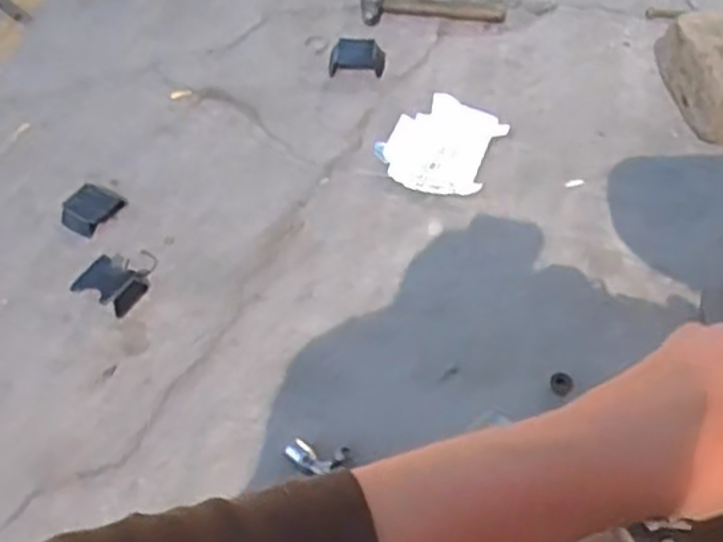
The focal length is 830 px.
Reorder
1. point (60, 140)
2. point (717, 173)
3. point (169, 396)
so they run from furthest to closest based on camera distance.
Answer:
1. point (60, 140)
2. point (717, 173)
3. point (169, 396)

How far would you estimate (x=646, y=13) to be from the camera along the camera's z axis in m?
1.359

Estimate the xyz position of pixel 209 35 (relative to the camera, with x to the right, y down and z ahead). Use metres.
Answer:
(-0.252, -0.391, 1.388)

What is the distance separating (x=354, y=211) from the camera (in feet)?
3.800

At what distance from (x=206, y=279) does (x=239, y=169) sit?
196 mm

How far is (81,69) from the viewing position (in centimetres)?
136.7

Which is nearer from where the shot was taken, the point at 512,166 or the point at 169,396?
the point at 169,396

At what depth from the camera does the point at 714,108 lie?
1122 mm

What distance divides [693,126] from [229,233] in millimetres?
676

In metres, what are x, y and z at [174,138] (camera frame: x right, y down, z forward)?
(-0.280, -0.199, 1.261)

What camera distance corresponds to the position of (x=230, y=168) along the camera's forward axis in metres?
1.212

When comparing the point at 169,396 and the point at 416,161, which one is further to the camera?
the point at 416,161

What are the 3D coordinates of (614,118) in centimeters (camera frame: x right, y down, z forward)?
(37.9, -22.8, 122.6)

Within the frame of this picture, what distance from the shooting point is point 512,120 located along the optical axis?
1234 mm

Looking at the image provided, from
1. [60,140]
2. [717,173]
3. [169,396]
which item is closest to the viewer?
[169,396]

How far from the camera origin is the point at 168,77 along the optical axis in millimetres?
1343

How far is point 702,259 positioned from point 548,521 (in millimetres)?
871

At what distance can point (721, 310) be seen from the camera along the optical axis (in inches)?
39.24

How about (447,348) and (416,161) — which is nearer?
(447,348)

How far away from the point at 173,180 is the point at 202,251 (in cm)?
14.3

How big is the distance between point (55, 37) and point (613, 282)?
3.295ft

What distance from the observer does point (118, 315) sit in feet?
3.525

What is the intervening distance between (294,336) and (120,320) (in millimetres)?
228
